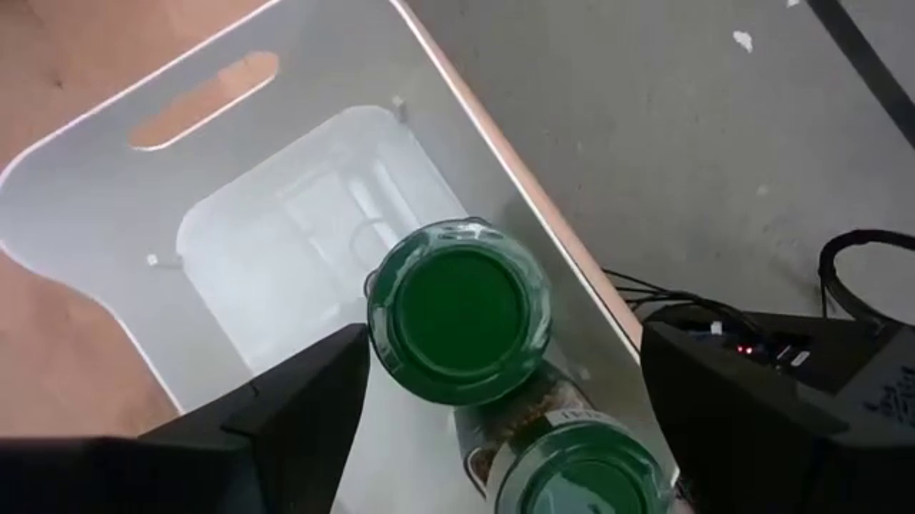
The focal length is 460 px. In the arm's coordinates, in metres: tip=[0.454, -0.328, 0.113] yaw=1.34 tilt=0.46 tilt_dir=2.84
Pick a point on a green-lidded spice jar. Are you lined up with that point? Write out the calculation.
Green-lidded spice jar: pixel (558, 461)
Spot straight below the gripper: (503, 338)
Gap right in the picture ≈ 0.011 m
Gap up in the picture ≈ -0.026 m
Picture right, in the arm's axes = (cos(yaw), sin(yaw)) = (cos(1.34), sin(1.34)) = (0.229, 0.973)
Picture up, in the arm's axes = (-sin(yaw), cos(yaw)) = (-0.973, 0.229)
Move = gap right × picture right + gap up × picture up = 0.011 × (0.229, 0.973) + (-0.026) × (-0.973, 0.229) = (0.028, 0.005) m
Goal = tip + move = (0.454, -0.328) + (0.028, 0.005) = (0.482, -0.323) m
Distance to move = √(0.028² + 0.005²) = 0.028 m
Lined up (within 0.02 m)? 0.028 ≥ 0.02, so no
